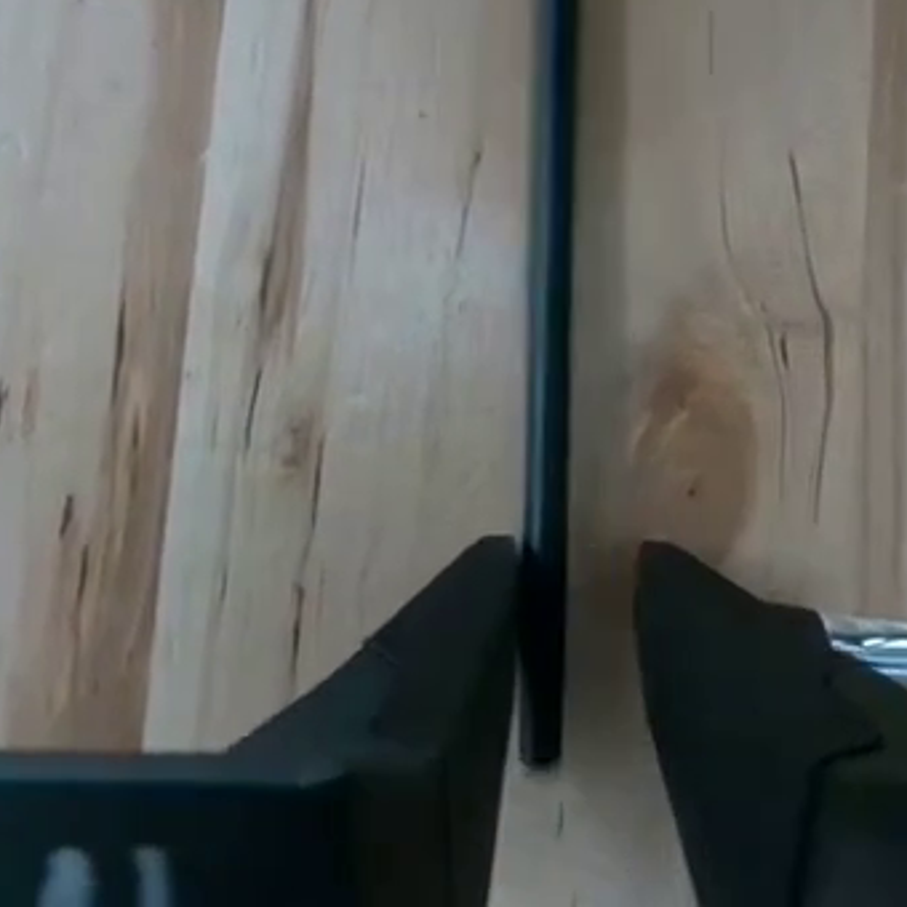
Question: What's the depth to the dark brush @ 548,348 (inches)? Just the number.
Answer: 4

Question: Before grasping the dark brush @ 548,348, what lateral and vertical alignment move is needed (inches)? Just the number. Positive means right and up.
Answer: [+0, +1]

